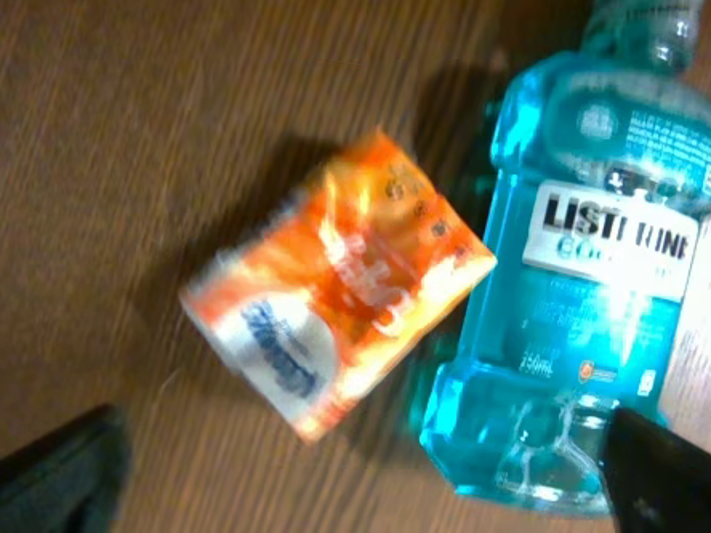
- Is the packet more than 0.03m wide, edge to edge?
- yes
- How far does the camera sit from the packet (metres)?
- roughly 0.146m
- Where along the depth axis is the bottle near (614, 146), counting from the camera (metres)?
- roughly 0.147m
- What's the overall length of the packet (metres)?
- roughly 0.076m
